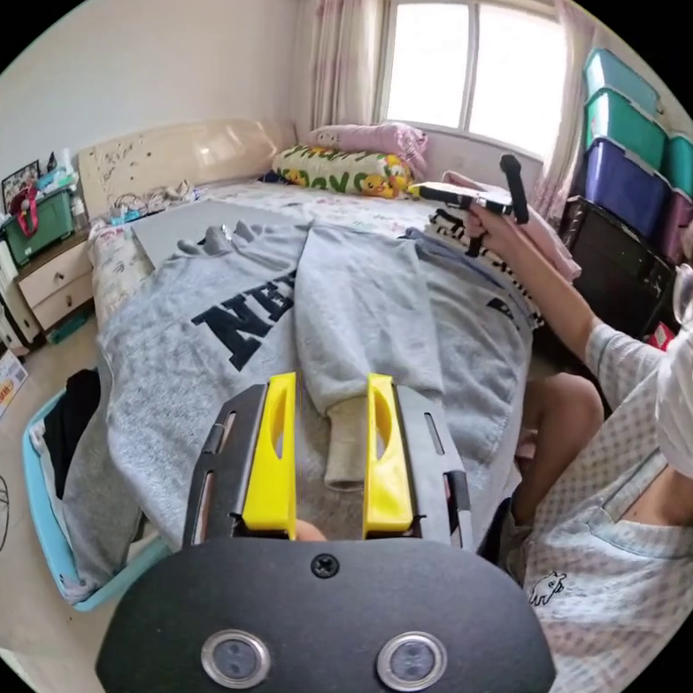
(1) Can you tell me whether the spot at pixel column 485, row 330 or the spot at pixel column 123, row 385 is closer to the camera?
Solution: the spot at pixel column 123, row 385
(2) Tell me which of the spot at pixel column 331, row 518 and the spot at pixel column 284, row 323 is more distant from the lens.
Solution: the spot at pixel column 284, row 323
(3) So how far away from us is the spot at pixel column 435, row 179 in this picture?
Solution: approx. 98.0 in
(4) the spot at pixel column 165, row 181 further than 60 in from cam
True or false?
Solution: true
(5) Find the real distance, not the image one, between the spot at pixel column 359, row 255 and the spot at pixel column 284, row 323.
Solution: approx. 17.2 in
